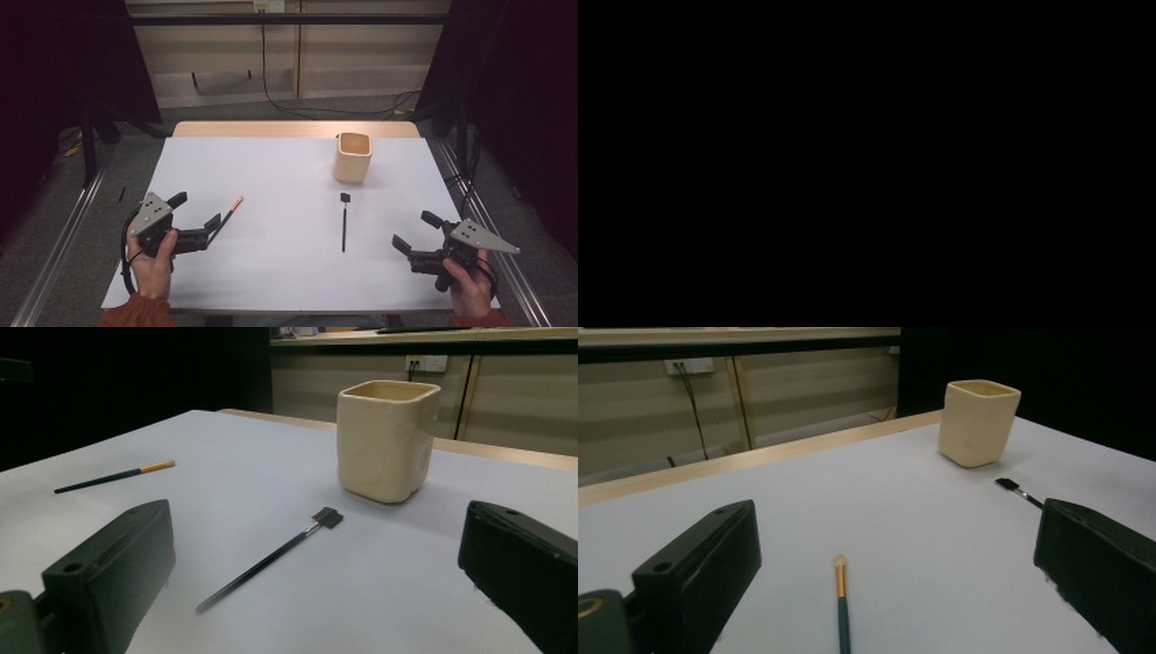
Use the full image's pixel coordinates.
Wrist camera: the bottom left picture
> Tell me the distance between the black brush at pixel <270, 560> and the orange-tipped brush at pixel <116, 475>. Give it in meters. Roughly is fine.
0.30 m
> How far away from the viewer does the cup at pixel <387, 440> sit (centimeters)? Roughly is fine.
The camera is 27 cm from the cup at pixel <387, 440>.
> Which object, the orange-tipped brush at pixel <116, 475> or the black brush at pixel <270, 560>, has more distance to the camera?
It would be the orange-tipped brush.
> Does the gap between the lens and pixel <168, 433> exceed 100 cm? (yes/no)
No.
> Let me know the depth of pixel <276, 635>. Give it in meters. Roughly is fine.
Somewhere near 0.19 m.
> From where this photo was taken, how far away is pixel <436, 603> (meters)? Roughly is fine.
Maybe 0.21 m.
